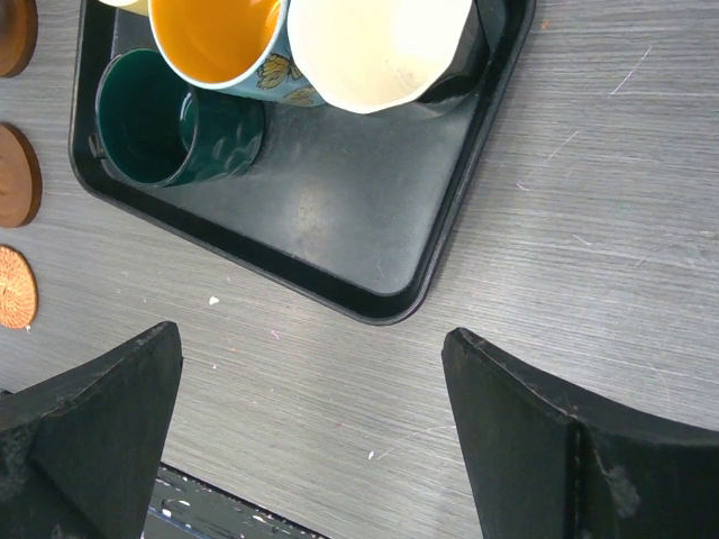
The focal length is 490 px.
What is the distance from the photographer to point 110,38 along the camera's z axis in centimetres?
40.0

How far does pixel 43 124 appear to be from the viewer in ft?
1.49

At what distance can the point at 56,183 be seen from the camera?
1.520 ft

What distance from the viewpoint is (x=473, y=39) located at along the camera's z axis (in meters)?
0.23

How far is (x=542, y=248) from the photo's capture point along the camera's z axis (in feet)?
1.03

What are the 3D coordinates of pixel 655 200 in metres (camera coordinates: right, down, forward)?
(0.166, -0.039, 0.286)

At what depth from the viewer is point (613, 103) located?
0.28m

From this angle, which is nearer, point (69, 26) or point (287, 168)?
point (287, 168)

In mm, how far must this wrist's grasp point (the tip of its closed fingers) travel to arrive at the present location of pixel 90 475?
74

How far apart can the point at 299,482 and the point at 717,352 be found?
322mm

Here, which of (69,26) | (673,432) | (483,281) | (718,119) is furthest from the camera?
(69,26)

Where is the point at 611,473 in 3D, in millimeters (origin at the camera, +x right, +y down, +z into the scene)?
(33, 27, 66)

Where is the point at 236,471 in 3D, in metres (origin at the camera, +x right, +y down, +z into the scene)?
(-0.117, 0.191, 0.449)

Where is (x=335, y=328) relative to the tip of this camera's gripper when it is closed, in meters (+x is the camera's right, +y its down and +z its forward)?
(-0.004, 0.026, 0.231)

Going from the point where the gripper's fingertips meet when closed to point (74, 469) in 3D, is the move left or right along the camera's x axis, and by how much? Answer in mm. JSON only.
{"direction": "left", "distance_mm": 35}

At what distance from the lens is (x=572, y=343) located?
318 mm

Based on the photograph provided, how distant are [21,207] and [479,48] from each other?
47.0cm

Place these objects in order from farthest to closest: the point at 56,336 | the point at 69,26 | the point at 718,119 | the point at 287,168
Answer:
the point at 56,336 → the point at 69,26 → the point at 287,168 → the point at 718,119

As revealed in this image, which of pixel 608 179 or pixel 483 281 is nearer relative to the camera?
pixel 608 179

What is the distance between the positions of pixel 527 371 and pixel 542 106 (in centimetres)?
23.6

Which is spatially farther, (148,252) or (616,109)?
(148,252)

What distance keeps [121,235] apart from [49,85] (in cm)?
15.9

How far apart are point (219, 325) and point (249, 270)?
82 mm

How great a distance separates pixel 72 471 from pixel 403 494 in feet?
1.15

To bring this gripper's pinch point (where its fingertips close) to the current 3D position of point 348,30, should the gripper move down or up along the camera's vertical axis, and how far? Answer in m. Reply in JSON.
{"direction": "up", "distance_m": 0.129}

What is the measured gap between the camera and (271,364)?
1.342 feet

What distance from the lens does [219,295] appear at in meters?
0.41
